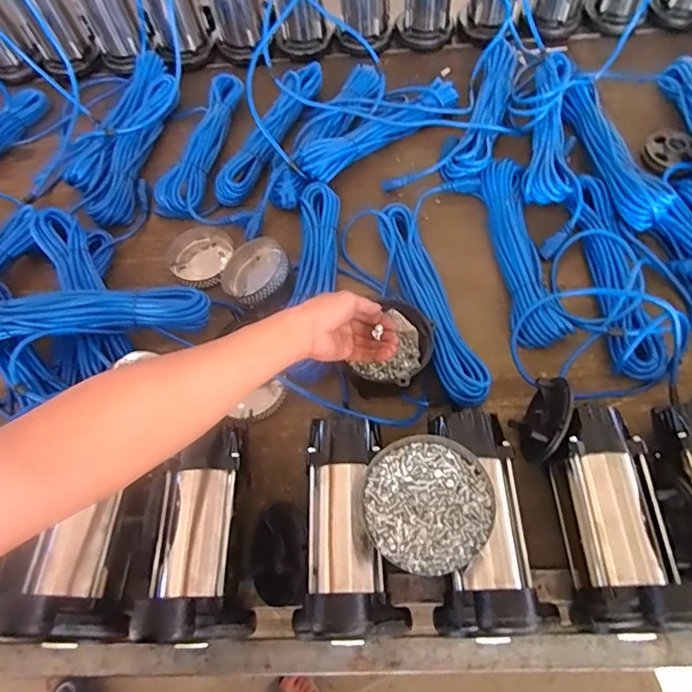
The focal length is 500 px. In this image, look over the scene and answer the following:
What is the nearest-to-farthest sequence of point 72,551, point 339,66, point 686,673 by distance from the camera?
point 72,551
point 339,66
point 686,673

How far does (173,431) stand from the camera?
0.418 m

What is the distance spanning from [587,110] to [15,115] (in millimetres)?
1105

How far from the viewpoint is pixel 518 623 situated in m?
0.422

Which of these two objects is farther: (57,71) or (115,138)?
(57,71)

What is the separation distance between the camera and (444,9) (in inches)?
39.83

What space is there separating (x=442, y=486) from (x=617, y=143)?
67.1 centimetres

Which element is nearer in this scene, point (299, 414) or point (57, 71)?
point (299, 414)

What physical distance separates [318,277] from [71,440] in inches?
19.42

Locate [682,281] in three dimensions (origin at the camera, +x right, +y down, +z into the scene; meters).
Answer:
(0.491, -0.094, 0.730)

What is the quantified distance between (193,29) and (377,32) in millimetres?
382

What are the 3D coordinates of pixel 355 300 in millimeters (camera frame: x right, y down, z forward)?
(12, -53, 583)

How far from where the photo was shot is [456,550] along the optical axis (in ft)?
1.644

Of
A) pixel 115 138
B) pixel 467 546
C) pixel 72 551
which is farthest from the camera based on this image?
pixel 115 138

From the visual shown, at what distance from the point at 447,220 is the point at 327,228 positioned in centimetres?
21.2

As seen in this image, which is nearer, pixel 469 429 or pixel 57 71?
pixel 469 429

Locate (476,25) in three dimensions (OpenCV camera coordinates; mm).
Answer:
(273, -671, 1054)

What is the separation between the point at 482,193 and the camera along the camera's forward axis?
850mm

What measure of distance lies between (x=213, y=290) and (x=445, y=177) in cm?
43.0

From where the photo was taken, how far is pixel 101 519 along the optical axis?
576 mm

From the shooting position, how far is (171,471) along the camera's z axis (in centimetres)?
58.7

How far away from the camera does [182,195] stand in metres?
0.865

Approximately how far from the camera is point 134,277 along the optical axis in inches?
33.57
